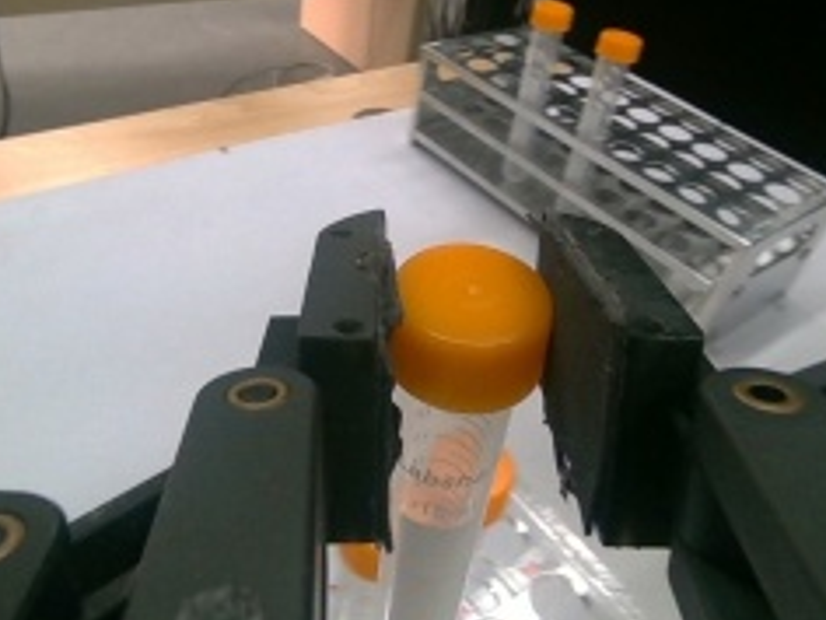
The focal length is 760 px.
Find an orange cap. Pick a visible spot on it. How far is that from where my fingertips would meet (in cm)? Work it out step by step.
Where the fingertips would meet: at (451, 279), depth ≈ 11.2 cm
Orange cap: at (470, 341), depth ≈ 9.5 cm
Forward = object depth − fingertip depth = 9.5 − 11.2 = -1.7 cm
Right of the fingertips ≈ 0.1 cm
Down from the fingertips ≈ 0.7 cm
Total distance = √(forward² + right² + down²) = √((-1.7)² + 0.1² + 0.7²) = 1.8 cm
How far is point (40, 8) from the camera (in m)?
1.485
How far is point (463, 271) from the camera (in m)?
0.110
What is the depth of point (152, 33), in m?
2.308
